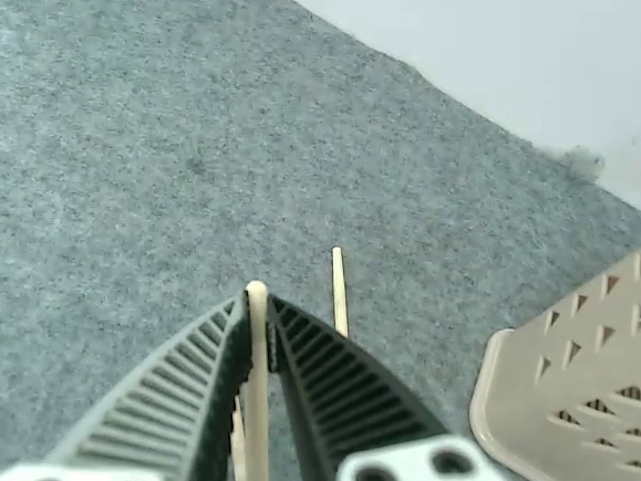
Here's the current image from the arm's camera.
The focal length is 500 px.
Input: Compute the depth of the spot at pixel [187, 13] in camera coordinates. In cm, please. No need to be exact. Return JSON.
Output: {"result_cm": 34}
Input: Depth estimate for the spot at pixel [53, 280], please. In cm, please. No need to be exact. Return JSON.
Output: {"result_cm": 21}
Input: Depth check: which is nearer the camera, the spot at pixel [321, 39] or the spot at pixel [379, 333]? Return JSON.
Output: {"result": "spot at pixel [379, 333]"}
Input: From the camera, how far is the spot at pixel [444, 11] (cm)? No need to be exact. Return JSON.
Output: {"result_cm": 36}
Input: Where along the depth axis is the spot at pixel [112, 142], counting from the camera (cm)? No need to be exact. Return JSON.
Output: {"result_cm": 26}
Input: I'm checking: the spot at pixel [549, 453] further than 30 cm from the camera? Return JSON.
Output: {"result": false}
